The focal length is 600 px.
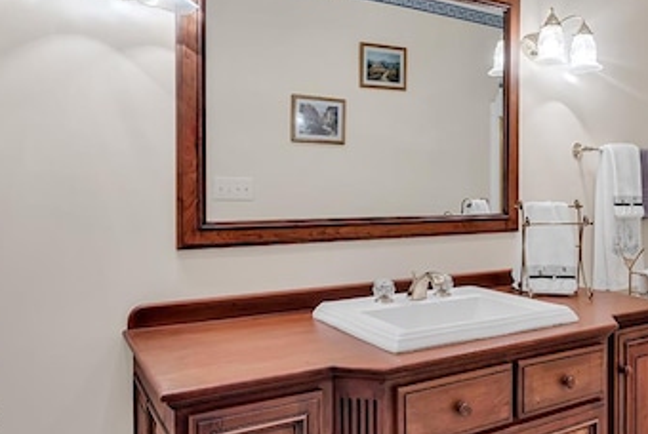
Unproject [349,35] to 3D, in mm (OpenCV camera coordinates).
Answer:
(90, -598, 1964)

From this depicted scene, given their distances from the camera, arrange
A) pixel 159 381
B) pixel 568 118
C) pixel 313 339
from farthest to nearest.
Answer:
pixel 568 118 → pixel 313 339 → pixel 159 381

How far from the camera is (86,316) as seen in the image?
1.65 meters

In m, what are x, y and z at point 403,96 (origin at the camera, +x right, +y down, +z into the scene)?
(0.28, -0.42, 2.05)

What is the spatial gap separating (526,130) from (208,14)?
1252 millimetres

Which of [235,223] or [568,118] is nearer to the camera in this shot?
[235,223]

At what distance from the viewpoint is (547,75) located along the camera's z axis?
7.59 ft

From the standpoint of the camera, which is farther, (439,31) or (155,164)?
(439,31)

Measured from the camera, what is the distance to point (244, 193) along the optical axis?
1.82m

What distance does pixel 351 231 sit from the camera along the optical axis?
6.41ft

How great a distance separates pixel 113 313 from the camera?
1.68 m

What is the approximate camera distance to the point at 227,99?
1.80 metres

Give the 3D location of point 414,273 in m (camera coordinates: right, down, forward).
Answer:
(0.32, 0.20, 2.06)

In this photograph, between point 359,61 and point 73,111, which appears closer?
point 73,111

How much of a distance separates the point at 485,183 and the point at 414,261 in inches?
16.7

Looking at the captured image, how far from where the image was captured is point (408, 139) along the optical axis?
2.06 m

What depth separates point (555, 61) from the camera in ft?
7.27

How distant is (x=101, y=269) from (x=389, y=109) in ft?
3.32

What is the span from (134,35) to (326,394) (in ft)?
3.52

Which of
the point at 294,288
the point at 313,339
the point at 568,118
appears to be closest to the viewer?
the point at 313,339

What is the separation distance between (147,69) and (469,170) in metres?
1.14

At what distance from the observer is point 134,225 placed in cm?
169

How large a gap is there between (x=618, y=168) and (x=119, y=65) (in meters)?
1.91
